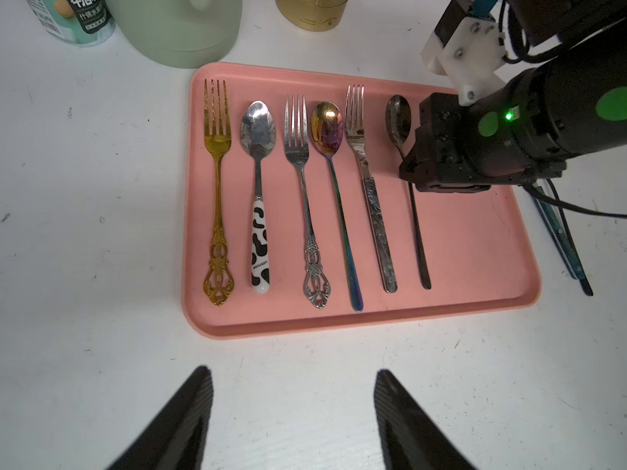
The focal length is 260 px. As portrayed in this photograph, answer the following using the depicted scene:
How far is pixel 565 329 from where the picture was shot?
0.323 meters

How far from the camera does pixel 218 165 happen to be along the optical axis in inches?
10.02

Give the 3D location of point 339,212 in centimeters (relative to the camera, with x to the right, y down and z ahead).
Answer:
(2.7, -2.3, 28.0)

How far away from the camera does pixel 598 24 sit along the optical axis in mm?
127

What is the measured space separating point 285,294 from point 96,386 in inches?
6.21

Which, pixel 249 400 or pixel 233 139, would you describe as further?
pixel 233 139

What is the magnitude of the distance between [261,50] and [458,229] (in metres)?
0.310

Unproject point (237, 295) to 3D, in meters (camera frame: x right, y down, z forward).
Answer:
(-0.068, 0.051, 0.232)

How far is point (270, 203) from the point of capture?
10.39 inches

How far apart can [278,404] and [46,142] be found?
302 millimetres

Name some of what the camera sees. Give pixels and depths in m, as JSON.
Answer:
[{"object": "pink tray", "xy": [473, 251], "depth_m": 0.316}]

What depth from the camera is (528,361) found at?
29.9cm

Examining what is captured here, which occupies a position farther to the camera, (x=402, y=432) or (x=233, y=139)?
(x=233, y=139)

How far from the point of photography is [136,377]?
0.649 ft

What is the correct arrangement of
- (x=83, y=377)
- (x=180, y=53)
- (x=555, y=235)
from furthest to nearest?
(x=555, y=235), (x=180, y=53), (x=83, y=377)

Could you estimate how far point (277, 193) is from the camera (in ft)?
0.883

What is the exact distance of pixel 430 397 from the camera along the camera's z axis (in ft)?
0.850

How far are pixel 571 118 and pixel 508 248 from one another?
0.225 metres
